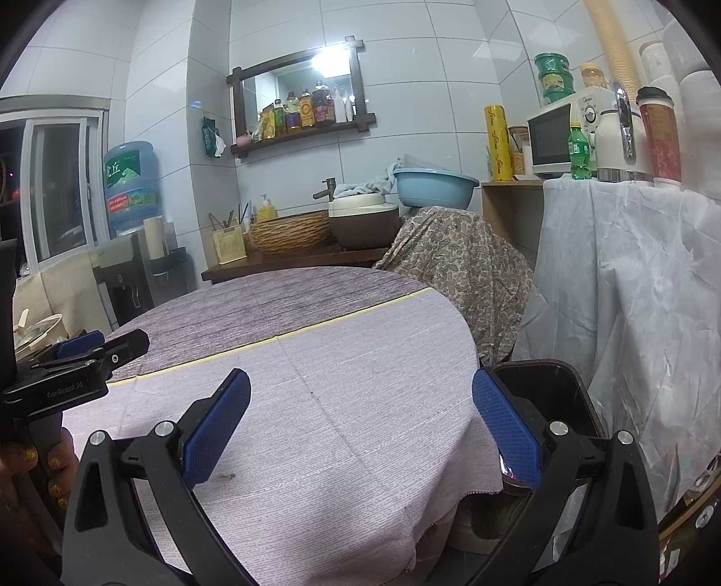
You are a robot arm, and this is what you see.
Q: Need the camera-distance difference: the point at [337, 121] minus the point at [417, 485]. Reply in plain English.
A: By about 0.973 meters.
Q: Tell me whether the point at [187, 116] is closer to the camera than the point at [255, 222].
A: yes
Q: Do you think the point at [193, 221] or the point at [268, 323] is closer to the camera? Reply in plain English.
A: The nearer one is the point at [268, 323].
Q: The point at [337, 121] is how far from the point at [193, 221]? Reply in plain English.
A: roughly 0.804 meters
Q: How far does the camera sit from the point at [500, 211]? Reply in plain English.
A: Close to 1.246 meters.
